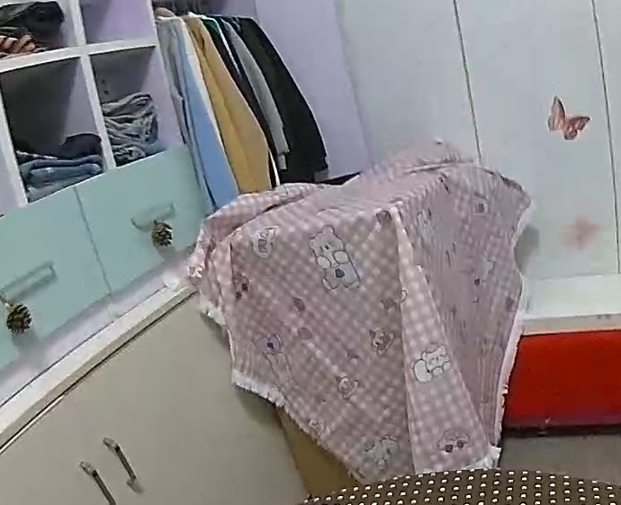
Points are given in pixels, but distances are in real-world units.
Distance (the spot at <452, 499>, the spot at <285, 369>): 0.84 meters
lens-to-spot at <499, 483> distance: 0.42 meters
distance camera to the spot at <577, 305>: 1.39 meters
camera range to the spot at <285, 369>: 1.24 meters
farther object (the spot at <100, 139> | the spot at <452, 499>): the spot at <100, 139>
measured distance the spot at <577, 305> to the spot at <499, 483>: 1.13 meters
